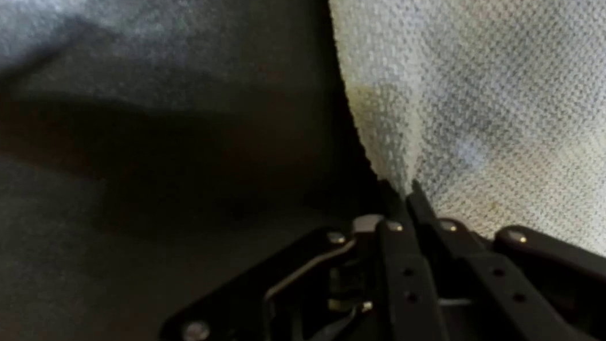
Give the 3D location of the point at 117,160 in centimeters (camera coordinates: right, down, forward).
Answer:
(-5.6, -0.3, 13.2)

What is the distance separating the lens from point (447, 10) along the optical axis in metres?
0.165

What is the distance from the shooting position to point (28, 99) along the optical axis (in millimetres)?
120

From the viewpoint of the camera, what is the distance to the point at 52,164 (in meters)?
0.125

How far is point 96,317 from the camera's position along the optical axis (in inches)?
5.46

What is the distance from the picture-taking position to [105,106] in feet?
0.419

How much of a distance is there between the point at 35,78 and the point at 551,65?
8.08 inches

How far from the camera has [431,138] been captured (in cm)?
17.2

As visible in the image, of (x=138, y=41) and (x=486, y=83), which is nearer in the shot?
(x=138, y=41)

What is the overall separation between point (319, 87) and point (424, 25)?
49 mm

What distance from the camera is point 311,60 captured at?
0.495ft

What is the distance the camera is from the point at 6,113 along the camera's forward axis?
118mm

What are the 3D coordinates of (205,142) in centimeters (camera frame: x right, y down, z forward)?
(-3.2, -0.9, 14.1)

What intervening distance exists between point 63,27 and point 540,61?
19.0cm

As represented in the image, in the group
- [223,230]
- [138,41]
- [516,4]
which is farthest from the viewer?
[516,4]

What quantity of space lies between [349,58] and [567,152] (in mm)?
136

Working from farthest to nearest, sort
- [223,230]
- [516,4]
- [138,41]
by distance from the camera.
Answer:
[516,4]
[223,230]
[138,41]

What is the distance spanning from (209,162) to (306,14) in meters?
0.061

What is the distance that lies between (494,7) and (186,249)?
0.511 ft

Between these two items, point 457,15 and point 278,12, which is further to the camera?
point 457,15

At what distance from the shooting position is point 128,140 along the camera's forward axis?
132mm

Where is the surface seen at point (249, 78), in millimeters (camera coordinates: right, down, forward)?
(-18, -31, 143)
